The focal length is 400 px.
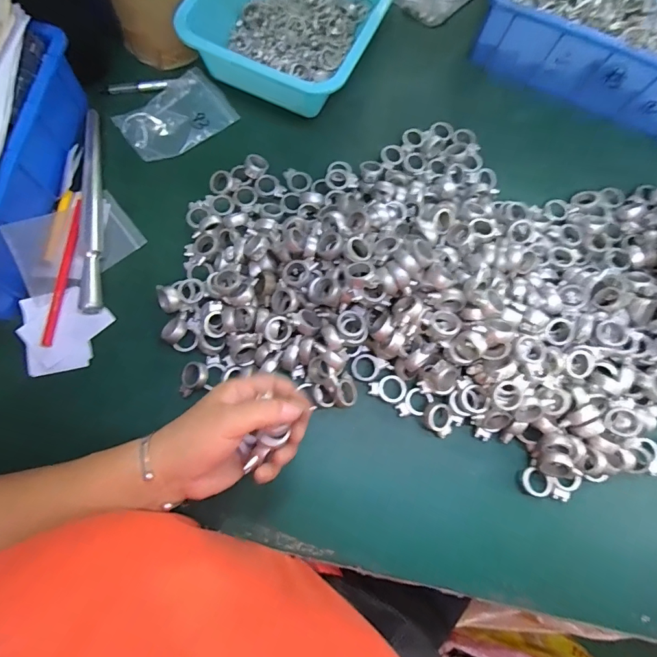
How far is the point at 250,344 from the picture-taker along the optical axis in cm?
37.2

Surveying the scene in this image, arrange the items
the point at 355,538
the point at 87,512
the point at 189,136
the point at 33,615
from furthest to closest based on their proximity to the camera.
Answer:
1. the point at 189,136
2. the point at 355,538
3. the point at 87,512
4. the point at 33,615

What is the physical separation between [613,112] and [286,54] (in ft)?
1.314

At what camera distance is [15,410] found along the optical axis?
1.295 feet

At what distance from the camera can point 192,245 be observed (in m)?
0.407

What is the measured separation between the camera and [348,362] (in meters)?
0.393

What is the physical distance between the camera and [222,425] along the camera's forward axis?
10.87 inches

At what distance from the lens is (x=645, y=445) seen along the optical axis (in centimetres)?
40.2

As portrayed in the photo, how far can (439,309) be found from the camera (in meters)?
0.366

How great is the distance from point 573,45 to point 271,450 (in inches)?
21.05

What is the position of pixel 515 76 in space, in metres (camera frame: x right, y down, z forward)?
(0.228, -0.314, 0.505)

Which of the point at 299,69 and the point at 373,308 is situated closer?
the point at 373,308

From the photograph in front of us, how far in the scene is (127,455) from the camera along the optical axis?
0.284 metres

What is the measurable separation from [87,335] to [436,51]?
0.557 meters

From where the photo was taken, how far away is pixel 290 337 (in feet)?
1.229

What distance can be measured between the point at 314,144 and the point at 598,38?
0.321 metres

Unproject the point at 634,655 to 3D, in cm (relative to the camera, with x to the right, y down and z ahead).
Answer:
(66.6, 71.5, 96.7)

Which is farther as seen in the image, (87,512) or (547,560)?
(547,560)

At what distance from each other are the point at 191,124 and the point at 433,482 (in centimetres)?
44.9

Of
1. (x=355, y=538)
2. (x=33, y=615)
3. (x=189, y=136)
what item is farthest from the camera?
(x=189, y=136)

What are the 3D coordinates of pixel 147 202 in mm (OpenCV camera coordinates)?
(-203, -141, 429)

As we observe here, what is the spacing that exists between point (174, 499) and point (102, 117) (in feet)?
1.373
